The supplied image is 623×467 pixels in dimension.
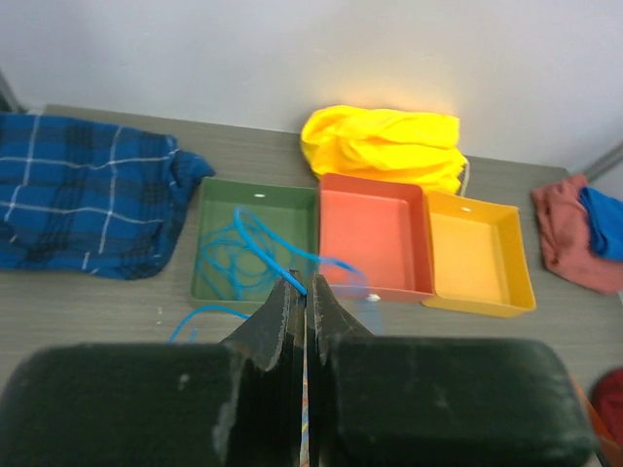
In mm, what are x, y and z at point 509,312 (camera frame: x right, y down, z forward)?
(333, 131, 642)

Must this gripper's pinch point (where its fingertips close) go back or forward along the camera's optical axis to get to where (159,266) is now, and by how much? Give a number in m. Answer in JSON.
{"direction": "forward", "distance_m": 0.415}

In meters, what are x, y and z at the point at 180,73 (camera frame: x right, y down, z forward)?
(-0.217, -0.267, 0.626)

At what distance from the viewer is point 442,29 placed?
569 millimetres

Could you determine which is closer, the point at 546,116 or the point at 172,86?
the point at 172,86

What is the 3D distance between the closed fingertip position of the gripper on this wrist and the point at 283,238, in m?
0.497

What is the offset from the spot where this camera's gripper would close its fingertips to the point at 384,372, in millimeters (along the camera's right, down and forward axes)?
(10, -6, -117)

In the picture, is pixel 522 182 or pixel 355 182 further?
pixel 522 182

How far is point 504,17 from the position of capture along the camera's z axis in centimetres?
55.3

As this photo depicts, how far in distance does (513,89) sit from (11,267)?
835 millimetres

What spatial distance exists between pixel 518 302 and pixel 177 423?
73.7cm

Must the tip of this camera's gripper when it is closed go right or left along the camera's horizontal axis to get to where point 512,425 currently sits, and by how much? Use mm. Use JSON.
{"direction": "right", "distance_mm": 19}

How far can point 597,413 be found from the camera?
1.998 feet

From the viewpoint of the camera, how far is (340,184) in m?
0.664

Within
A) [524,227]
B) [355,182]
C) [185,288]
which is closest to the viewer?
[185,288]

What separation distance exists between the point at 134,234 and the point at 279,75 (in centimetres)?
34.5

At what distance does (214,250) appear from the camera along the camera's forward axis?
60.7 centimetres

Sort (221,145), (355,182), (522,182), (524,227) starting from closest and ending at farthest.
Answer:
(355,182), (221,145), (524,227), (522,182)

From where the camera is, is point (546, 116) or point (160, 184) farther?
point (546, 116)

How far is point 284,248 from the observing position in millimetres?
636

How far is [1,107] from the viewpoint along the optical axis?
633 millimetres

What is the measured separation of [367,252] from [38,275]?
0.499 meters

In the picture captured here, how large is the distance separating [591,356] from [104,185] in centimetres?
87.0

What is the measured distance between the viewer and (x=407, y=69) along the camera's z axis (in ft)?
2.069

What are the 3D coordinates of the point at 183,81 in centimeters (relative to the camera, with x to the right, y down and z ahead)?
(-21.7, -26.0, 64.0)

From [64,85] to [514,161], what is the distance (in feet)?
2.982

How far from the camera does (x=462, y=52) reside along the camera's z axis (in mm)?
604
